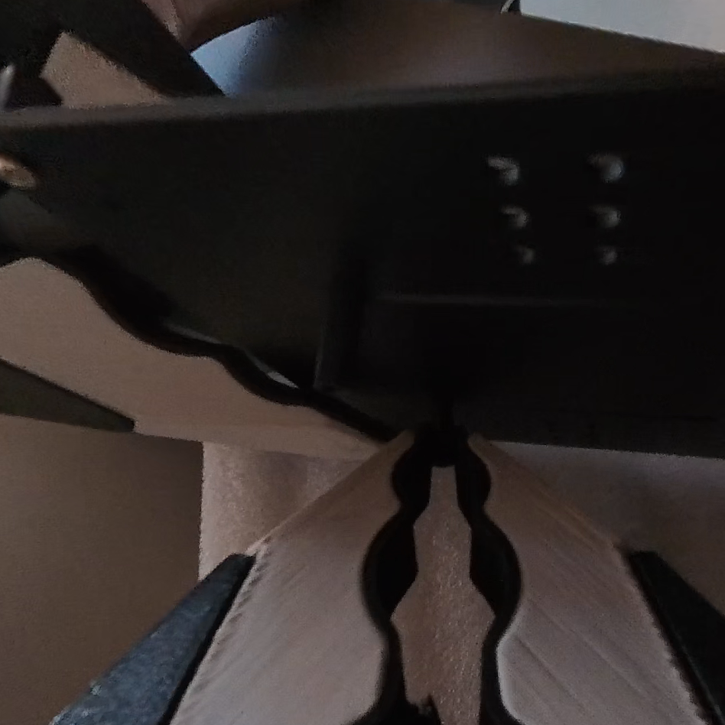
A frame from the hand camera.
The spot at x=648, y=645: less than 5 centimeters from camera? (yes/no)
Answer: No.
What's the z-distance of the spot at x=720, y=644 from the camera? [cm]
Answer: 6.8 centimeters.
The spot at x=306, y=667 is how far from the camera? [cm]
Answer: 7.2 centimeters.
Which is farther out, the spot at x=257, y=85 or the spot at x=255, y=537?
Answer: The spot at x=257, y=85.
